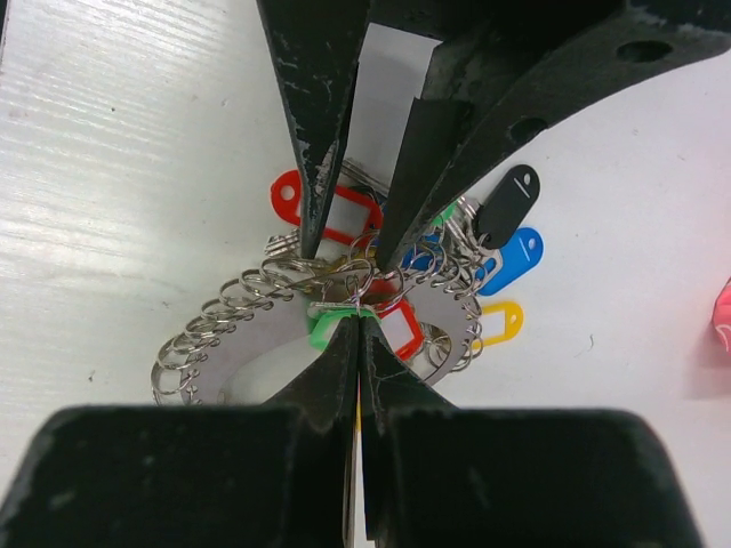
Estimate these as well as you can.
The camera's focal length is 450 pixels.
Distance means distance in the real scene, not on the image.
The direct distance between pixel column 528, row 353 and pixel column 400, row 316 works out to 107 mm.
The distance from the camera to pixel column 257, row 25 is 164 mm.
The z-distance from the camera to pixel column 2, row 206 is 149 mm.
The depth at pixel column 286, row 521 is 32 mm.
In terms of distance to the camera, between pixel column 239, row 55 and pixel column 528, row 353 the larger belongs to pixel column 528, row 353.
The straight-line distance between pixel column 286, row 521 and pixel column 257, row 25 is 176 mm.
